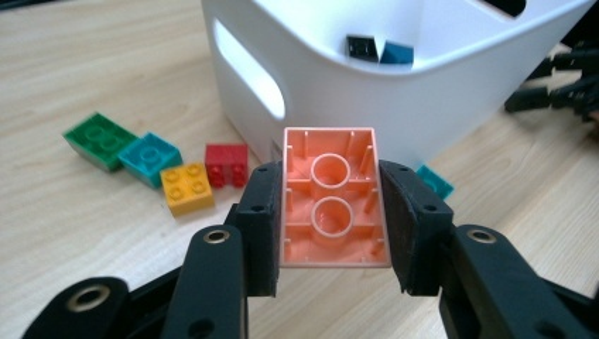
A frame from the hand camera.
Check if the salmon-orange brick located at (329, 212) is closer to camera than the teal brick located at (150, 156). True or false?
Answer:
true
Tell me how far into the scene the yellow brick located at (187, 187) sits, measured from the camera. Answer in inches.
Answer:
8.8 in
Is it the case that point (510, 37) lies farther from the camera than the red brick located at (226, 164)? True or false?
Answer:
false
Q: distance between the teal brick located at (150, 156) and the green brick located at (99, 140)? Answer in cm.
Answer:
4.0 cm
